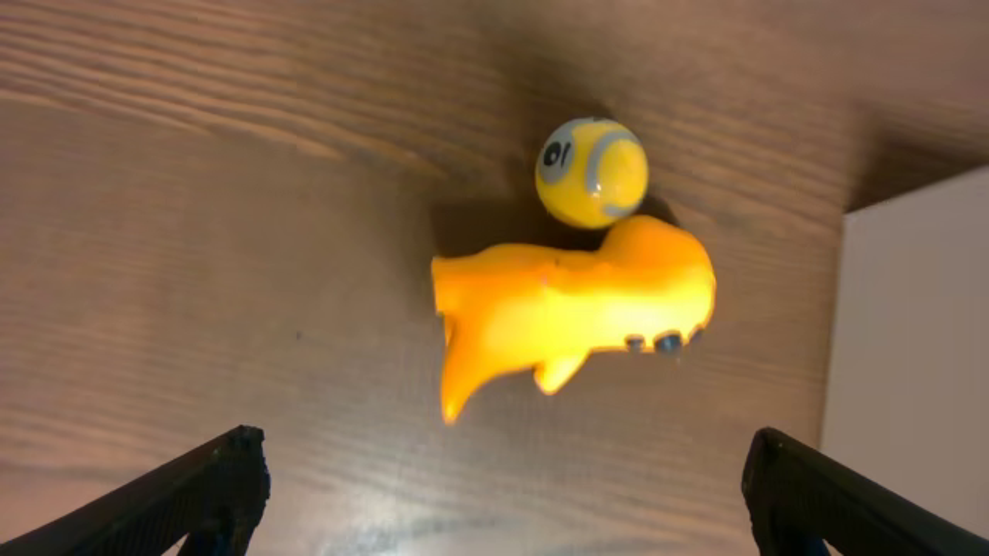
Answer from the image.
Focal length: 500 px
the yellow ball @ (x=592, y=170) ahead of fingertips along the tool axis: 166 millimeters
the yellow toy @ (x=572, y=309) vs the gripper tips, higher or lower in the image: higher
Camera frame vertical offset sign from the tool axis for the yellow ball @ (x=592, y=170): up
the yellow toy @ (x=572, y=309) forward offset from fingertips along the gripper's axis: 122 millimeters
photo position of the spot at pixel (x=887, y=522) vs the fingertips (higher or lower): lower
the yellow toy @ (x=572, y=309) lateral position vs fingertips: right 33 millimeters
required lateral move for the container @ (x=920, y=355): right
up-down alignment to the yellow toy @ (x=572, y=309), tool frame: down 37 millimeters
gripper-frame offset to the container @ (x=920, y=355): right 196 millimeters, then down 61 millimeters, then forward 121 millimeters
